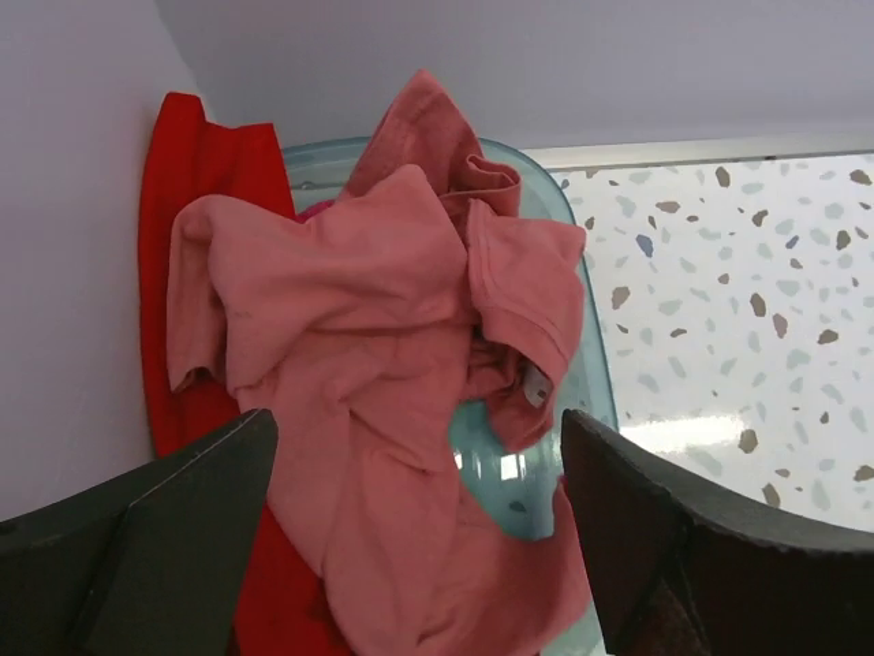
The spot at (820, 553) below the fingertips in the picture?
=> yes
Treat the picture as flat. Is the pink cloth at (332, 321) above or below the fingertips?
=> above
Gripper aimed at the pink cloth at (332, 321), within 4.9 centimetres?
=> no
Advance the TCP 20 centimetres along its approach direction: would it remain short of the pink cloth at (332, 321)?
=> no
